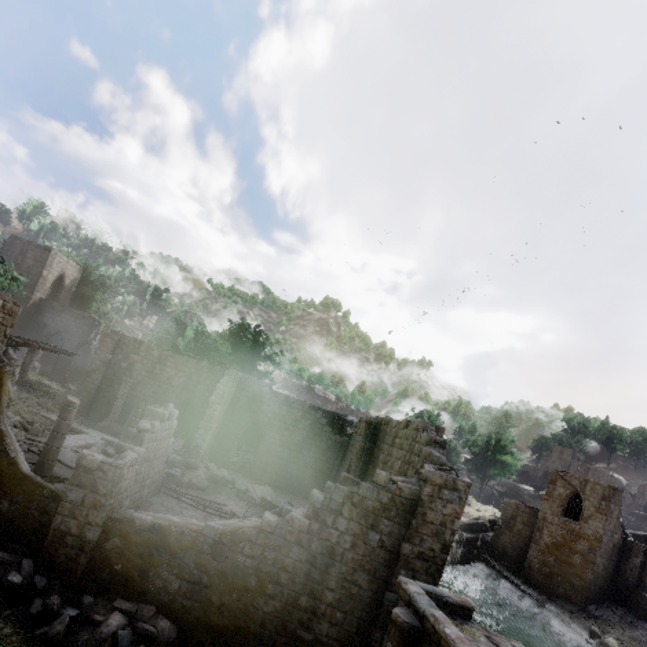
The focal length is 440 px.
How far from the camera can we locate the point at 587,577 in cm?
3938

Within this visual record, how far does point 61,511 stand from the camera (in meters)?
11.7

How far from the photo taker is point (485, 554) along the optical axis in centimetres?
4867

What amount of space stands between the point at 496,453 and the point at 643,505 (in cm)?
2292

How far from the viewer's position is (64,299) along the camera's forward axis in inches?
1694

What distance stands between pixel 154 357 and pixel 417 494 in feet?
82.6

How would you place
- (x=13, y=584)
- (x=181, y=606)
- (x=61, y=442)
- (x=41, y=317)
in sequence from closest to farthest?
(x=13, y=584)
(x=181, y=606)
(x=61, y=442)
(x=41, y=317)

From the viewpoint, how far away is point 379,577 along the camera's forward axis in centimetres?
1235

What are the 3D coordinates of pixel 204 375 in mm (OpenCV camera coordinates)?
(-9041, 4048, 32451)

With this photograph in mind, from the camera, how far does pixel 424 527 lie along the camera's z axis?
12406mm

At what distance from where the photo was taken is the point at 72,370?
40925 mm

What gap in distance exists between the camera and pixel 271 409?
1271 inches

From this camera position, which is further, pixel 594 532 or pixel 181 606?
pixel 594 532

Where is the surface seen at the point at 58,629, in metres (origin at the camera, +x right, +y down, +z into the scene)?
(-6.41, 7.42, 9.61)

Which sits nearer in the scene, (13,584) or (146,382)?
(13,584)

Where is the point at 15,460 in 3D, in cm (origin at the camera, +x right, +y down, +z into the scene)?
(-919, 412, 1226)

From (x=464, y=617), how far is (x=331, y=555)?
4.60 metres

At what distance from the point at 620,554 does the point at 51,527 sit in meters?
49.3

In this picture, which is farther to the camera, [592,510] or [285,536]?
[592,510]

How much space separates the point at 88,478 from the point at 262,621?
6.50m

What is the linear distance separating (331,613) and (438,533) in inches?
153

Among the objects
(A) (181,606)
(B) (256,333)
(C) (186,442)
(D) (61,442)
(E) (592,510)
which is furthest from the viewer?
(B) (256,333)

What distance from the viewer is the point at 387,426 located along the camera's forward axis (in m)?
21.0
